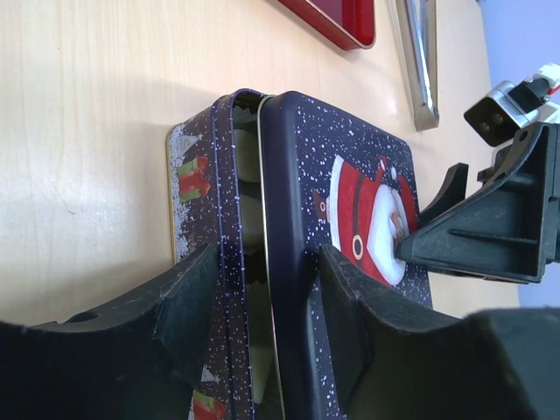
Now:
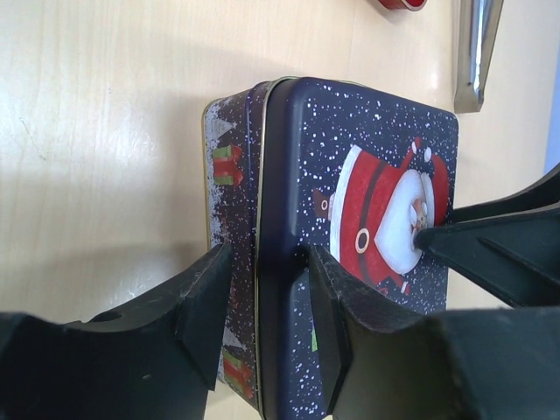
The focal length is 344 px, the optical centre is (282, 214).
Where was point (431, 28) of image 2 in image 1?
[382, 62]
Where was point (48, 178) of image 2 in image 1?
[75, 230]
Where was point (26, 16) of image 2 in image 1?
[46, 89]
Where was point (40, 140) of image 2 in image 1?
[65, 196]
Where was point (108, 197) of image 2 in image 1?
[130, 242]
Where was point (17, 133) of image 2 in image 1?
[44, 192]
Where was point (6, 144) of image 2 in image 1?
[35, 204]
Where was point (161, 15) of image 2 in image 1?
[158, 75]
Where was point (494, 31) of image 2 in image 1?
[435, 59]
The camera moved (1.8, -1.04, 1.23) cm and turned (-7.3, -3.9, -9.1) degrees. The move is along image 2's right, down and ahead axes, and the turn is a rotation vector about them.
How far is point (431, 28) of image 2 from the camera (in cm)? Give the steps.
Same point in image 1: (382, 62)
Lens distortion: small
Corrected for the turn = (382, 62) rotated by (7.3, 3.9, 9.1) degrees = (444, 23)
Shift in x = 444 - 431 = 13 px
Pixels from centre = 444 - 282 = 162 px
Depth = (focal length * move right - pixels from centre * move ahead) / shift = (344 * 1.8 - 162 * 1.23) / 13 = (619.2 - 199.26) / 13 = 419.94 / 13 = 32.3 cm
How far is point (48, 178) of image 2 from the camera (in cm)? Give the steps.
Same point in image 1: (75, 230)
Lens distortion: small
Corrected for the turn = (75, 230) rotated by (7.3, 3.9, 9.1) degrees = (108, 156)
Shift in x = 108 - 48 = 60 px
Pixels from centre = 108 - 282 = -174 px
Depth = (focal length * move right - pixels from centre * move ahead) / shift = (344 * 1.8 - (-174) * 1.23) / 60 = (619.2 - (-214.02)) / 60 = 833.22 / 60 = 13.9 cm
